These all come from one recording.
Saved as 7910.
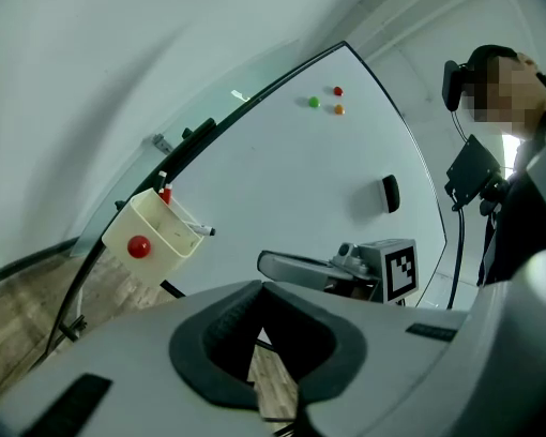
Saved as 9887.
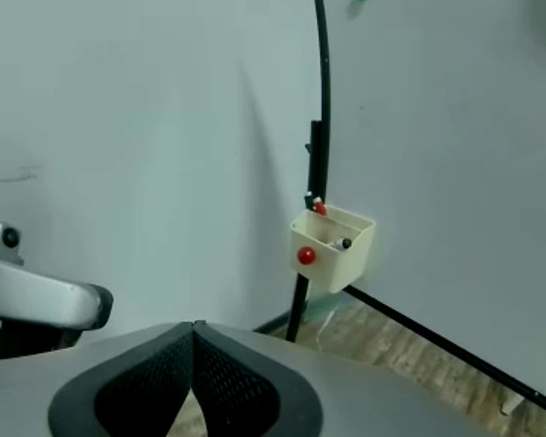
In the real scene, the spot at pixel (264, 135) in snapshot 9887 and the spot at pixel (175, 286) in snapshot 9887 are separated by 666 mm, point to point.
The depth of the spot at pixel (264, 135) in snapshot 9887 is 848 mm.
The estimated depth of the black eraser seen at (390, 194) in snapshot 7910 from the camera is 420 mm.
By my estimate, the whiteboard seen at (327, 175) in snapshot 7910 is 374 mm from the camera.
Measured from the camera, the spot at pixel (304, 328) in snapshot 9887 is 1346 mm away.
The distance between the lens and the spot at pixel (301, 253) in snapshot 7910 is 378 mm.
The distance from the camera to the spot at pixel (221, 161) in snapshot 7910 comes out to 295 mm.
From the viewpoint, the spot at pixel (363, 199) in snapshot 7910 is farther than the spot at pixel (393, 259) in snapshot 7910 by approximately 261 mm.
